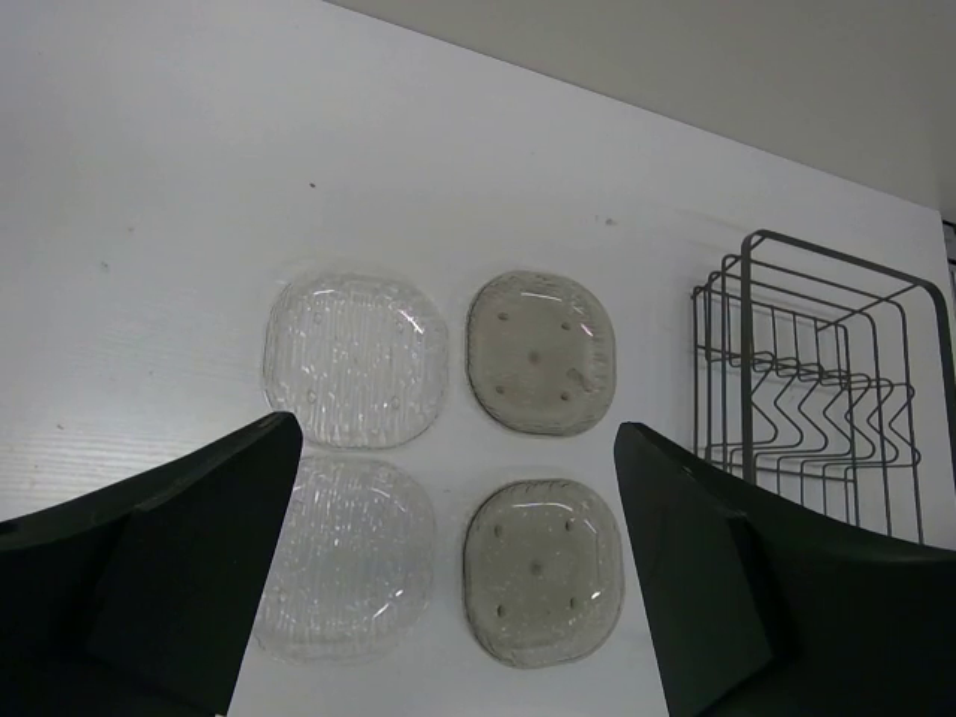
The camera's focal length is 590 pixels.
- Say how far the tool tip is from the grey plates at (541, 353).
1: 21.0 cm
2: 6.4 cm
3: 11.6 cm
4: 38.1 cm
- 4: 38.1 cm
